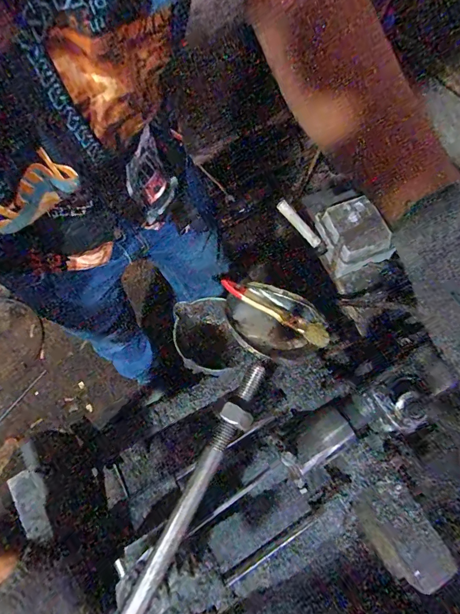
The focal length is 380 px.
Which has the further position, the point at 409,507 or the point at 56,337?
the point at 56,337

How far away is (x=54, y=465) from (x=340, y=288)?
0.54 metres

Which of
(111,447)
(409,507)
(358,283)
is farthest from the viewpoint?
(358,283)

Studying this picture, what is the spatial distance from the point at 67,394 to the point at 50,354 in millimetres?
63

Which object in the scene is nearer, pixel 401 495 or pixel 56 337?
pixel 401 495

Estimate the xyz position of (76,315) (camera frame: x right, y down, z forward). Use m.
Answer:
(-0.240, 0.013, 0.594)

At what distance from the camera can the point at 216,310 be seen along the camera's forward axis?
626 mm

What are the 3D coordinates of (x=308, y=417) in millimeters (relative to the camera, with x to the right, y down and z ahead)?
(111, 155, 533)

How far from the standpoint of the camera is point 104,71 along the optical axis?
0.25m

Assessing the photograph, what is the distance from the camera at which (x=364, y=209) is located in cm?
68.3

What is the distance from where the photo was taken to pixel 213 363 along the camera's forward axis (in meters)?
0.58

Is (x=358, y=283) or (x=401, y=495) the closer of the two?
(x=401, y=495)

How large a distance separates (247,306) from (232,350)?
2.98 inches

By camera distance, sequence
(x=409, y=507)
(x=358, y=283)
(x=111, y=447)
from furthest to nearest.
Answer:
(x=358, y=283)
(x=111, y=447)
(x=409, y=507)

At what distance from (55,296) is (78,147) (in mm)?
347

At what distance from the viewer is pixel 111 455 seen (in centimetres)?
56.1

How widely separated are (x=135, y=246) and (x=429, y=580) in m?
0.59

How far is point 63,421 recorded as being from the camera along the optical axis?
547mm

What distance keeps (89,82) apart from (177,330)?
0.39 m

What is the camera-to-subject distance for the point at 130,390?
2.023 feet

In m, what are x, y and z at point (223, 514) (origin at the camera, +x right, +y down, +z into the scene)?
(-0.009, 0.319, 0.583)

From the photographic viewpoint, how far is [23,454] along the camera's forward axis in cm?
49.2

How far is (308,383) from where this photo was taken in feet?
1.78
